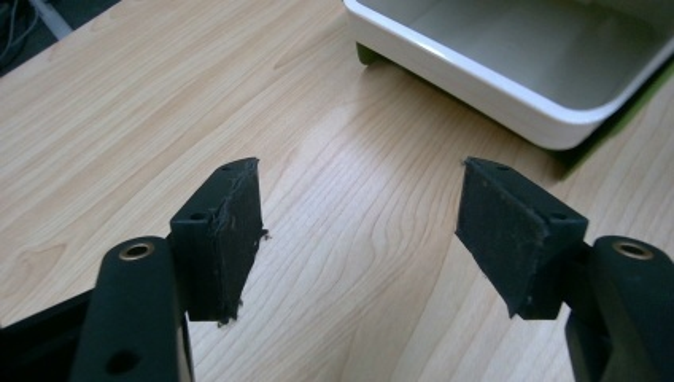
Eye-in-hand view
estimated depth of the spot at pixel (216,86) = 0.25 m
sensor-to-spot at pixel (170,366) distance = 0.05 m
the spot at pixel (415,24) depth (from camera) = 0.24 m
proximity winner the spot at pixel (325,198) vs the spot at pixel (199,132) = The spot at pixel (325,198)
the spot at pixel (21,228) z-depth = 0.21 m
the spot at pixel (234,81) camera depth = 0.25 m
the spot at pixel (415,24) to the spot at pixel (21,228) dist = 0.29 m
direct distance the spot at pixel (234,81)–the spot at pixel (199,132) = 0.05 m
